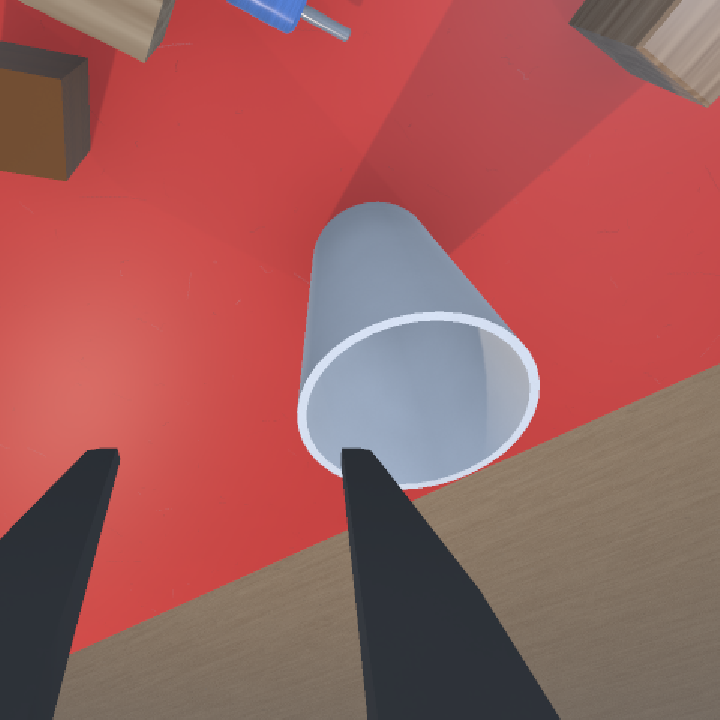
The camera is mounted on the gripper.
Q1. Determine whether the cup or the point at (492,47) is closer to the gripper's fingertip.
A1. the cup

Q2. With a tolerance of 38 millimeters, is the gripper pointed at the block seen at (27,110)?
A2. no

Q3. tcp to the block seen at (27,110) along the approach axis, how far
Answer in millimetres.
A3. 119 millimeters

